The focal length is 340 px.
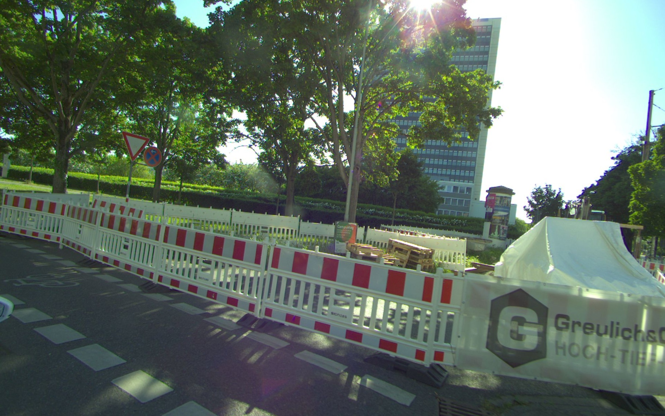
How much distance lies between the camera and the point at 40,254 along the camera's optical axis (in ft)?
23.3

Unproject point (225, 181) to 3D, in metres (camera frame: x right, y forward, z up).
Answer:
(-17.41, 54.68, 5.55)

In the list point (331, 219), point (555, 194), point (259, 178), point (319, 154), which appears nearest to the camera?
point (319, 154)

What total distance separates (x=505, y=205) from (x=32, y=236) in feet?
70.5

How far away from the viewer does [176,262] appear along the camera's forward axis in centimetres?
823

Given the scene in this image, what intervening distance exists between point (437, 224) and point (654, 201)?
2069cm

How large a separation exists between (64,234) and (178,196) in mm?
30685

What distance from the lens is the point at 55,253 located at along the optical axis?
756cm

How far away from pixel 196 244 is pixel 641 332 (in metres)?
5.40

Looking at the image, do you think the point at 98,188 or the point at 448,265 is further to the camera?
the point at 98,188

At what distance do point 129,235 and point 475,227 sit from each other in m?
29.2

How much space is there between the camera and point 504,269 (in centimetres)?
1209

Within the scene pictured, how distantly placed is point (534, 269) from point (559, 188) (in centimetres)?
3527

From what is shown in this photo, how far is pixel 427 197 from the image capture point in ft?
144

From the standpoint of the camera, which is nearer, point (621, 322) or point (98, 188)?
point (621, 322)

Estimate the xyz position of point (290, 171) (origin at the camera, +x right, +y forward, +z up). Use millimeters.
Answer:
(-2583, 20098, 2602)

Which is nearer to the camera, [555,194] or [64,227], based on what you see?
[64,227]

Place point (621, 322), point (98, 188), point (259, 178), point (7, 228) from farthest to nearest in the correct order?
1. point (259, 178)
2. point (98, 188)
3. point (7, 228)
4. point (621, 322)

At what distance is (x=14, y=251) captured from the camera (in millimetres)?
7166

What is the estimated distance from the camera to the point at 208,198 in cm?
3582

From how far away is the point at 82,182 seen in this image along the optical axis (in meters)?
40.3

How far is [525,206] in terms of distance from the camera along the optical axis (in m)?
41.6

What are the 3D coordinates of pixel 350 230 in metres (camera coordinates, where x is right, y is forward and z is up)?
(0.48, 9.79, -0.36)
